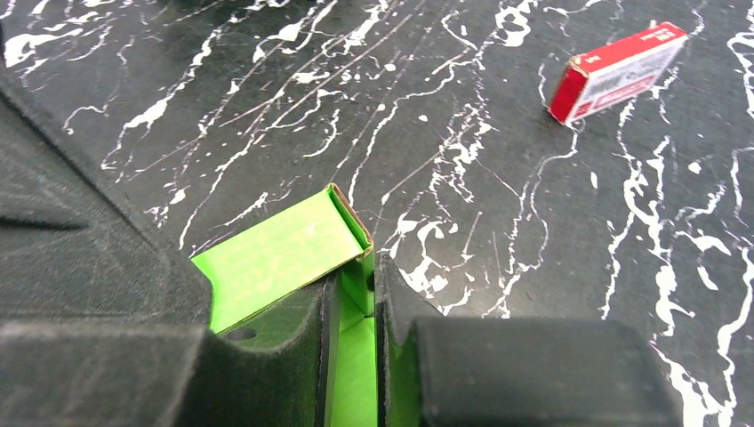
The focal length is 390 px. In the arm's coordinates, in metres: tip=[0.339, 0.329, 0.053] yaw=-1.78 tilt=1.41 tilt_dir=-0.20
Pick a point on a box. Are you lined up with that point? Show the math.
Box: pixel (611, 73)
Where the gripper would land, going straight down: (357, 263)
Gap right in the image ≈ 0.135 m
Gap up in the image ≈ 0.109 m
Image right, in the arm's axes = (cos(yaw), sin(yaw)) = (cos(-1.78), sin(-1.78)) = (-0.208, -0.978)
Image up, in the arm's axes = (-sin(yaw), cos(yaw)) = (0.978, -0.208)
Move = gap right * image right + gap up * image up = 0.135 * (-0.208, -0.978) + 0.109 * (0.978, -0.208) = (0.079, -0.155) m
Target = tip + move = (0.339, 0.329) + (0.079, -0.155) = (0.418, 0.174) m
Length of the move = sqrt(0.079^2 + (-0.155)^2) = 0.174 m
Lined up (within 0.02 m)? 0.174 >= 0.02, so no
